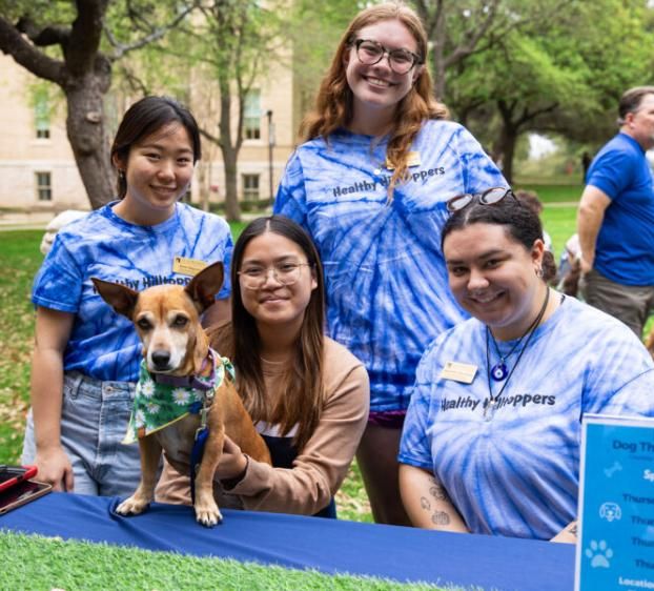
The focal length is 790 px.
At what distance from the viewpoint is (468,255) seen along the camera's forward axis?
2.29 metres

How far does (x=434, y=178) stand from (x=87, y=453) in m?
1.59

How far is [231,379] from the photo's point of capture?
2.39 metres

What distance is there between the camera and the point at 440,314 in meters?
2.94

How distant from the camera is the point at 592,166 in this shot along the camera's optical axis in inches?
214

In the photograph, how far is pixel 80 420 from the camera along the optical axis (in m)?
2.74

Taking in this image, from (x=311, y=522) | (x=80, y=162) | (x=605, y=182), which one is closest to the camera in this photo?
(x=311, y=522)

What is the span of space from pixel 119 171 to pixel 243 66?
19.3 metres

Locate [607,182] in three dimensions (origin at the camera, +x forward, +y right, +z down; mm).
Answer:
(5172, 1841, -743)

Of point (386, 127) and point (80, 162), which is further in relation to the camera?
point (80, 162)

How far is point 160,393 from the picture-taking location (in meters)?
2.09

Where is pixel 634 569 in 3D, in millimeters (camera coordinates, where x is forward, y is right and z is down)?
(1397, 546, 486)

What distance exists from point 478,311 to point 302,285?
2.17 feet

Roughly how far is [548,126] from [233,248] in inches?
1775

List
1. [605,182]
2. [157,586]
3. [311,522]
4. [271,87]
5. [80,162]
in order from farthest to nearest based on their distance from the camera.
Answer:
[271,87]
[80,162]
[605,182]
[311,522]
[157,586]

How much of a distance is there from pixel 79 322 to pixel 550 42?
117ft

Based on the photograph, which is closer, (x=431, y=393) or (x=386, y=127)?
(x=431, y=393)

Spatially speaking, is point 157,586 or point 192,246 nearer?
point 157,586

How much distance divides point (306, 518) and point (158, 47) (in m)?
15.1

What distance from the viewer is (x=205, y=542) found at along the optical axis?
201cm

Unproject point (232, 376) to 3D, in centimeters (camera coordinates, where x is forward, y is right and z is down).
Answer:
(239, -29, 25)

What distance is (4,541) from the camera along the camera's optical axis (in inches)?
79.4

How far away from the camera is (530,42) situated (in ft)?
106
